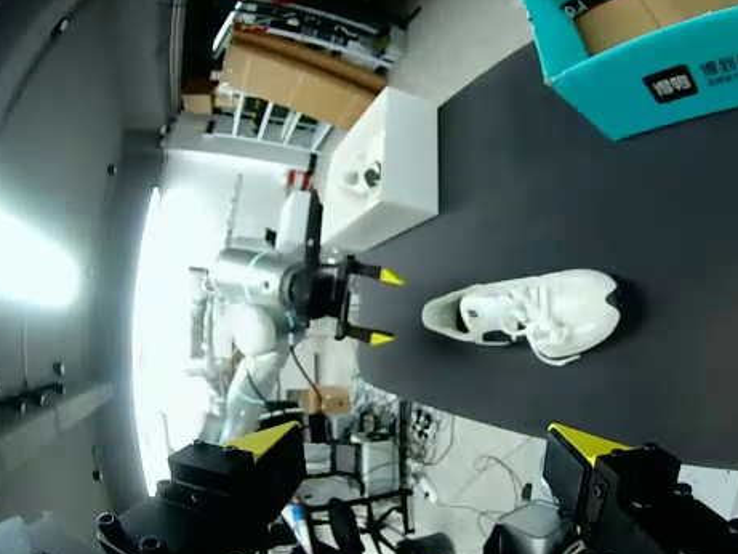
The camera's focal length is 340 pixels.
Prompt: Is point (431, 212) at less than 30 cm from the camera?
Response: no

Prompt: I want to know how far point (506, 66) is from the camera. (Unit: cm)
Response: 55.0 cm

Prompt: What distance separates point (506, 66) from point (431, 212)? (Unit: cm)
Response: 35.6 cm

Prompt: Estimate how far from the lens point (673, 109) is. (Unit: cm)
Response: 23.7 cm

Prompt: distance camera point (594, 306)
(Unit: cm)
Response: 30.8 cm

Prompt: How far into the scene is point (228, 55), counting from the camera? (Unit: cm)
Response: 271.7 cm

